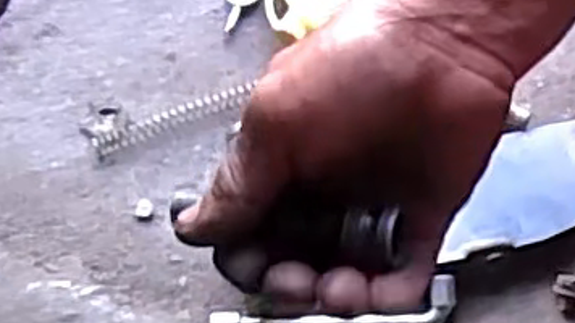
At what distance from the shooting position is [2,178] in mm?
497

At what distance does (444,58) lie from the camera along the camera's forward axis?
32.1 cm

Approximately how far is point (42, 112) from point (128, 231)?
0.082 metres

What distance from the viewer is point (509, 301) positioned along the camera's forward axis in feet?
1.457

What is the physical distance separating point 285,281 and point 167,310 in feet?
0.439

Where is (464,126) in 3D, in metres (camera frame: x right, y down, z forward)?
(0.061, -0.012, 0.336)

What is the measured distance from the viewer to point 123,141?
49.8 centimetres

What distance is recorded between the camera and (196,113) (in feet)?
1.635

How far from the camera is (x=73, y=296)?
456 mm

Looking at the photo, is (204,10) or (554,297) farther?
(204,10)

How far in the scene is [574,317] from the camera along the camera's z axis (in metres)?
0.438

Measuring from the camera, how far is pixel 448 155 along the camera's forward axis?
34.6 cm

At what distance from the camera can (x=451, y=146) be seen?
0.343 m

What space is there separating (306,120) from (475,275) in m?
0.157

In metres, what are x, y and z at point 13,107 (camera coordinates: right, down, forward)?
(-0.138, -0.028, 0.515)

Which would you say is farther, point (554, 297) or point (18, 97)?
point (18, 97)

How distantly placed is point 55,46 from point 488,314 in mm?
263

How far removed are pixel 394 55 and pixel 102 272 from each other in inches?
8.31

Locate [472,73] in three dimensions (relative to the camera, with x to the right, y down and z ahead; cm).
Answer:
(6.1, -2.9, 32.3)

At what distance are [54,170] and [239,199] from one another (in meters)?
0.181
